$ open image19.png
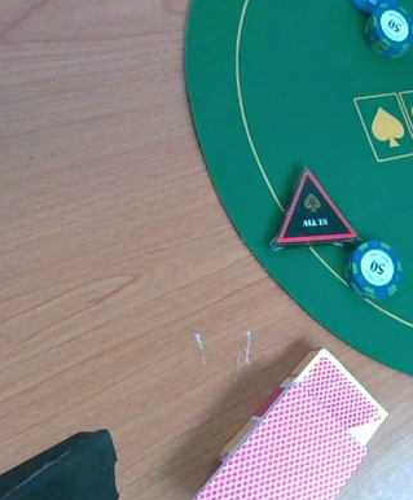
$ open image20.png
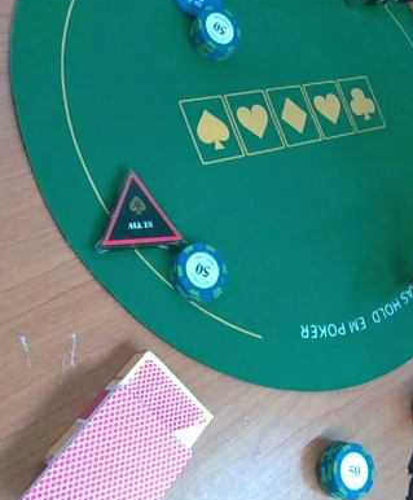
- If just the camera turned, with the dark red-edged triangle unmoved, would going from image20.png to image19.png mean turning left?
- Yes.
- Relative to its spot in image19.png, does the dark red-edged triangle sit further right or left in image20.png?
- Left.
